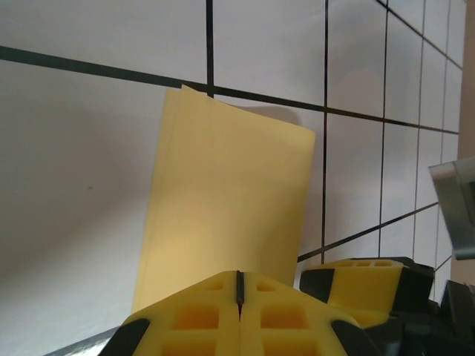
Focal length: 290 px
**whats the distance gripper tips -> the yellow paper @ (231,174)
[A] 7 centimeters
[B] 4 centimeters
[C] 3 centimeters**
[A] 7 centimeters

